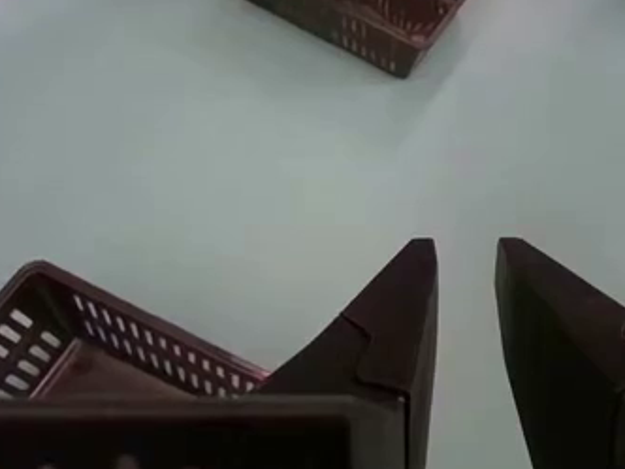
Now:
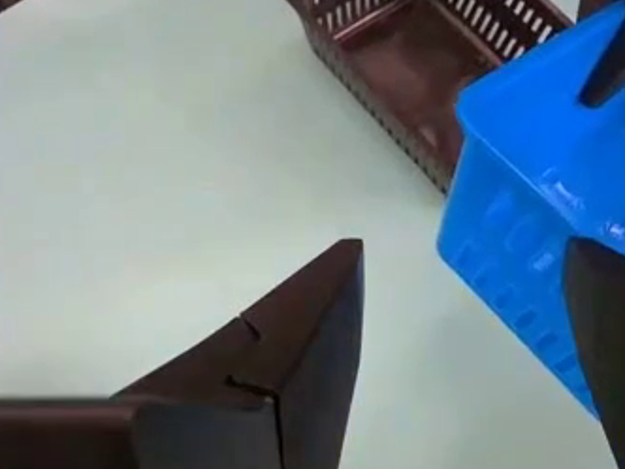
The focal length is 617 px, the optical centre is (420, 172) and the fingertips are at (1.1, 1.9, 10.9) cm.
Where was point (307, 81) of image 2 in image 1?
[246, 19]
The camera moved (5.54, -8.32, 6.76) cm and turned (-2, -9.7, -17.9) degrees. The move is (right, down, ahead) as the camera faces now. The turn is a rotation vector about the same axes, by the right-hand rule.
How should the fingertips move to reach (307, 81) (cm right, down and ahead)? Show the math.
Same point in image 1: (246, 19)
Lens distortion: small
With the camera's turn undone = (246, 19) rotated by (2, 9.7, 17.9) degrees = (409, -29)
Shift in y = -29 − 81 = -110 px
Pixels from centre = -29 − 172 = -201 px
Depth = (focal length × move down − pixels from centre × move ahead) / shift = (617 × (-8.32) − (-201) × 6.76) / (-110) = (-5133.44 − (-1358.76)) / (-110) = -3774.68 / (-110) = 34.3 cm
Right of the camera = (x − centre x) × depth / focal length = (307 − 420) × 34.3 / 617 = -6.3 cm
Down from the camera = (y − centre y) × depth / focal length = (81 − 172) × 34.3 / 617 = -5.1 cm
Offset = (right, down, depth) − fingertips = (-6.3, -5.1, 34.3) − (1.1, 1.9, 10.9) = (-7.4, -7.0, 23.4) cm
Is that point where the fingertips would close? no
